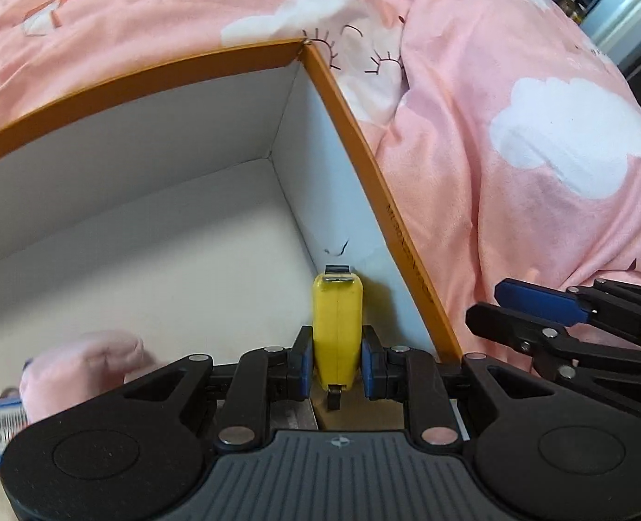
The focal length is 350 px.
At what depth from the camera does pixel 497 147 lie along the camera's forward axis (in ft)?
0.726

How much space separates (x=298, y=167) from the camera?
19.3 cm

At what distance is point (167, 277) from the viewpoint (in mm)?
199

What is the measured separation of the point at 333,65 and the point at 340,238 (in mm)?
203

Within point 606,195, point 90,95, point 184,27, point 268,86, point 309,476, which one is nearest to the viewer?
point 309,476

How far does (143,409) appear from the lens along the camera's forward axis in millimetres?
65

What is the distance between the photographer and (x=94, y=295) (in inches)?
7.21

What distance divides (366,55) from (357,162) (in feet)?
0.744

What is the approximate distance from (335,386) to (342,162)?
0.095 metres

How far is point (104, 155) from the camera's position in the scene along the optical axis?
0.143 m

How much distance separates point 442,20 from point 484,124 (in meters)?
0.169

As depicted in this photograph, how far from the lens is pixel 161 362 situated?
0.611 feet

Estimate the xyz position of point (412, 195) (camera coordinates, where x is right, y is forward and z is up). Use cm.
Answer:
(7.1, 25.3, 5.0)

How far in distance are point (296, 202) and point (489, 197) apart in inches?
5.52

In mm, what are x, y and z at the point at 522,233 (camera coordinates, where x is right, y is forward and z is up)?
(151, 225, 19)

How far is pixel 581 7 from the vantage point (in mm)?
2038

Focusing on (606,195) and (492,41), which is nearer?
(606,195)

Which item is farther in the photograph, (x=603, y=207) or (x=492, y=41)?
(x=492, y=41)

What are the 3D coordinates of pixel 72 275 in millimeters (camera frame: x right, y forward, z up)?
(-162, 181, -11)

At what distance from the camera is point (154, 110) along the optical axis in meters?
0.133

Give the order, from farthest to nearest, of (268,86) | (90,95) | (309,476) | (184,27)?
(184,27) → (268,86) → (90,95) → (309,476)

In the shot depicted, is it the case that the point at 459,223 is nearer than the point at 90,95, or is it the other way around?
the point at 90,95

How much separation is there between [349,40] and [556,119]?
0.204 meters
